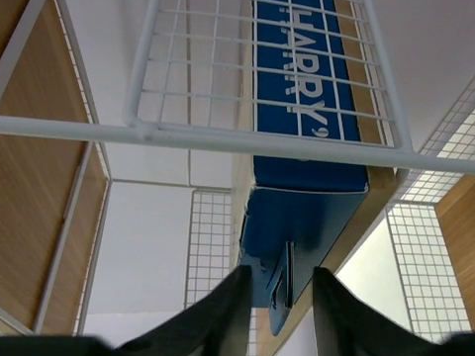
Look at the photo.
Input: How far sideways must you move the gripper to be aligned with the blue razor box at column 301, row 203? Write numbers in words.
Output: eight millimetres to the right
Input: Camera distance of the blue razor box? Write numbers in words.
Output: one hundred thirteen millimetres
